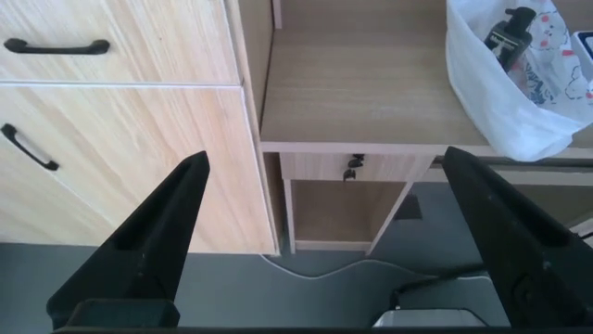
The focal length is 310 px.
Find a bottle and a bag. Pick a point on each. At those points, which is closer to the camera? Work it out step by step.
Bottle: at (510, 38), depth ≈ 49.6 cm
Bag: at (528, 106), depth ≈ 41.1 cm
Comparison: 41.1 < 49.6
Closer: bag
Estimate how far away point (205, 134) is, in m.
0.503
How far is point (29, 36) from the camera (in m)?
0.365
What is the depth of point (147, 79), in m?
0.410
